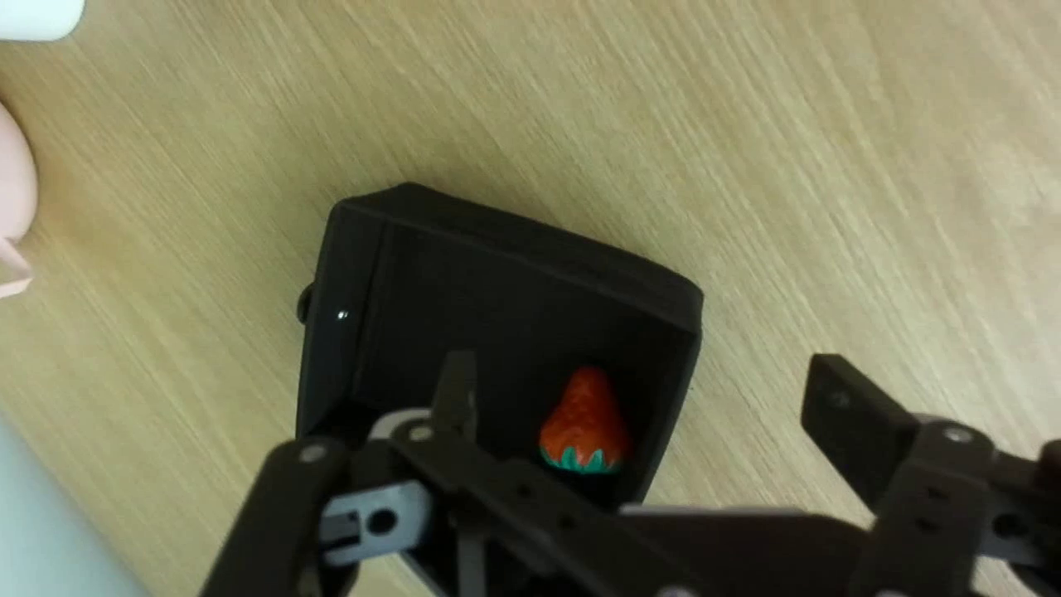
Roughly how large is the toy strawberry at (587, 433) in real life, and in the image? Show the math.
Real span ≈ 5.0 cm
Edges: (566, 471), (614, 390)
Apparent span = √((614 − 566)² + (471 − 390)²) = 94 px
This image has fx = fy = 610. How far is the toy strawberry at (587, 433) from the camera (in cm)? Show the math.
Distance from the camera = focal length × real span ÷ apparent span = 610 × 5.0 ÷ 94 = 32.4 cm
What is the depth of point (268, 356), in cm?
38.0
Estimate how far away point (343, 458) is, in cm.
10.7
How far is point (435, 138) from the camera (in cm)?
31.3
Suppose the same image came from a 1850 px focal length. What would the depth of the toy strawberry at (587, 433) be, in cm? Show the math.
Distance from the camera = focal length × real span ÷ apparent span = 1850 × 5.0 ÷ 94 = 98.4 cm
